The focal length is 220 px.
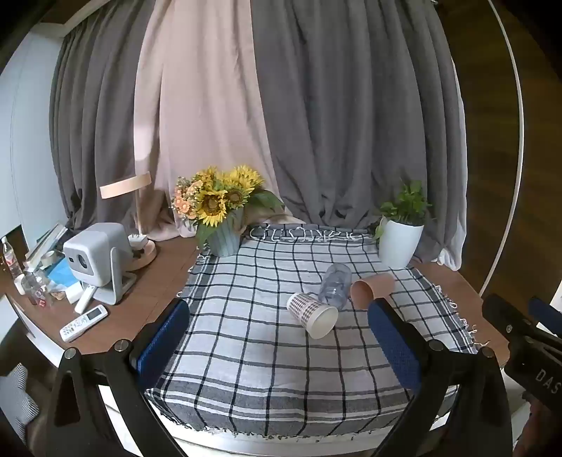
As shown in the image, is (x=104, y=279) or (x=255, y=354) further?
(x=104, y=279)

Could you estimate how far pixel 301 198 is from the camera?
29.81 inches

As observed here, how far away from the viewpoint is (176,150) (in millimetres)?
626

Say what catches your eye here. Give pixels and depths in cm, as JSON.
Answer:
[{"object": "pink cup", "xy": [370, 288], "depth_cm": 47.2}, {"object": "grey projector", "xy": [96, 260], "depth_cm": 37.4}, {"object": "white plant pot", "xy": [398, 244], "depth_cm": 57.3}, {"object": "sunflower vase", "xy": [222, 235], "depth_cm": 63.8}, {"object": "checked cloth", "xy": [245, 351], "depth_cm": 36.6}, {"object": "checked paper cup", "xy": [311, 314], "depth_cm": 38.4}]

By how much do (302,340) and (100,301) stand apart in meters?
0.548

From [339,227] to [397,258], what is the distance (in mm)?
251

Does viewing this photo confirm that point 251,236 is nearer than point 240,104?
No

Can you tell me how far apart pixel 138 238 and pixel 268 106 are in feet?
2.129

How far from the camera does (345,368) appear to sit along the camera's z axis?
32.5 cm

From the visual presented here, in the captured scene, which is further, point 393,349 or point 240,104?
point 240,104

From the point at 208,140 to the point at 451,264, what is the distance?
0.962 m

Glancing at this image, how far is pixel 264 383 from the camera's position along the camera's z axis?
0.305 metres

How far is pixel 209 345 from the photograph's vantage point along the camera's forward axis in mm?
373

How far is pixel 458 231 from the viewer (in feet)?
1.857

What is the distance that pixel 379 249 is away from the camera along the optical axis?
0.657 m

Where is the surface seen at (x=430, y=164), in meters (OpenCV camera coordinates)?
(0.495, -0.241, 0.539)

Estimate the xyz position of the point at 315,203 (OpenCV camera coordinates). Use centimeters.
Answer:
(13.0, -12.4, 73.7)

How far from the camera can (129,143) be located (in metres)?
0.655
